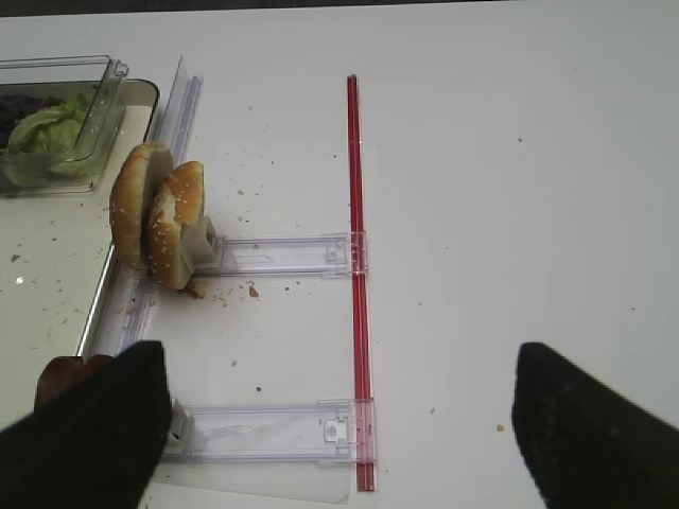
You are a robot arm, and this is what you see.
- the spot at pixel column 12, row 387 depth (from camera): 35.0 cm.
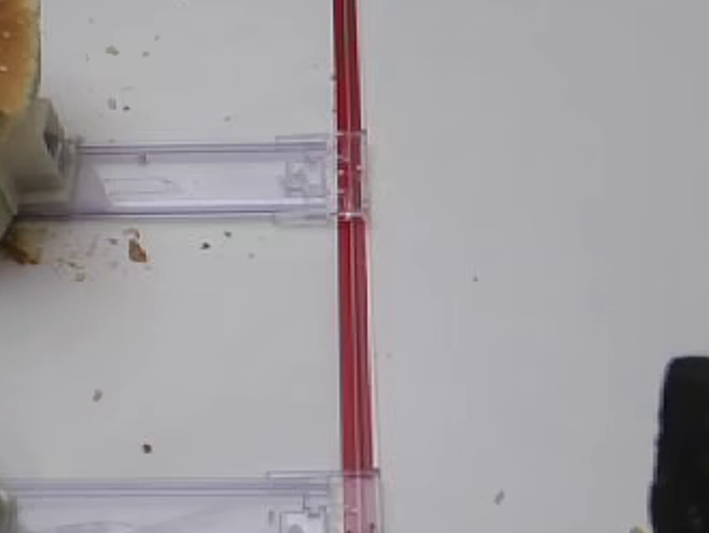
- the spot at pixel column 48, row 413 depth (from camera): 35.8 cm.
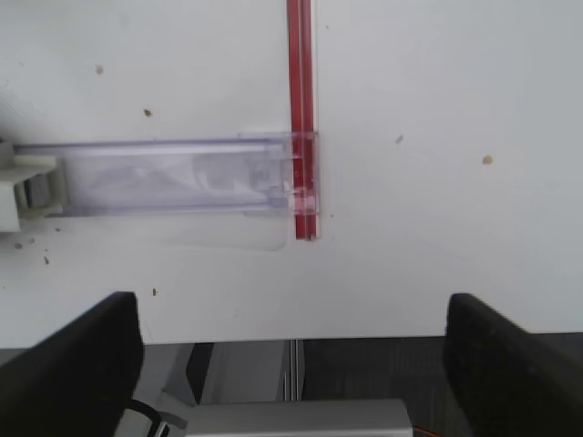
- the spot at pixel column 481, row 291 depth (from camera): 22.8 cm.
